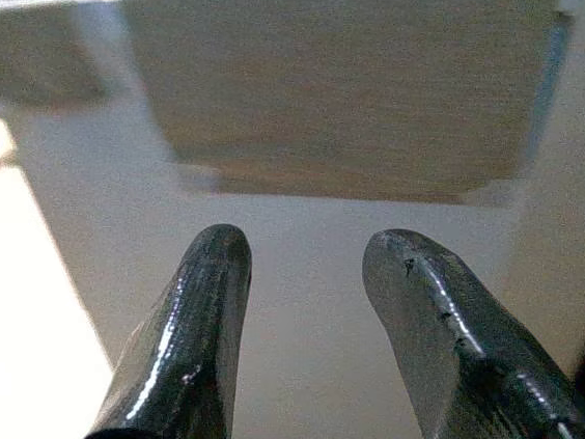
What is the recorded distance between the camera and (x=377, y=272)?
10.0 cm

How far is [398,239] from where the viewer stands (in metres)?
0.091

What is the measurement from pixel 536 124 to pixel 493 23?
0.277 feet

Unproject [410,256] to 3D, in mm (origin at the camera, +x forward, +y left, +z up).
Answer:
(82, -23, -7)

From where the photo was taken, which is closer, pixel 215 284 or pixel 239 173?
pixel 215 284

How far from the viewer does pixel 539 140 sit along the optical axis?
33.2 cm

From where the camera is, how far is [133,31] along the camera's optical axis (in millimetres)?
360

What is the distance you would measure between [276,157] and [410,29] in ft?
0.512

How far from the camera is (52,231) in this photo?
0.555 meters

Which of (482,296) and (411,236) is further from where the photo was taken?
(411,236)

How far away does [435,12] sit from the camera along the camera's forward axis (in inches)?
11.77

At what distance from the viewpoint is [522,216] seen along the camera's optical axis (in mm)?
373

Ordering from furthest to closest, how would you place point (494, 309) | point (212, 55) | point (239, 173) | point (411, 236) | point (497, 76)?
point (239, 173) → point (212, 55) → point (497, 76) → point (411, 236) → point (494, 309)

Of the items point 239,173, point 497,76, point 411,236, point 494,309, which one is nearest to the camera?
point 494,309

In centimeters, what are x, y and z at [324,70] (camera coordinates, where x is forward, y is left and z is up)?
(33.9, -2.5, 12.1)

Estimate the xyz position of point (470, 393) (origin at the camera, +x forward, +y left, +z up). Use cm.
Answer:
(6.2, -2.6, -2.5)

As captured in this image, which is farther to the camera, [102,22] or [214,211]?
[214,211]

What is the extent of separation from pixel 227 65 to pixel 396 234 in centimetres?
30.4

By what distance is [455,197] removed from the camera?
1.229 feet

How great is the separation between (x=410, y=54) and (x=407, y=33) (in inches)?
0.59

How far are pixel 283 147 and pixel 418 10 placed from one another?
155 millimetres

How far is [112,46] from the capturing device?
0.371 metres
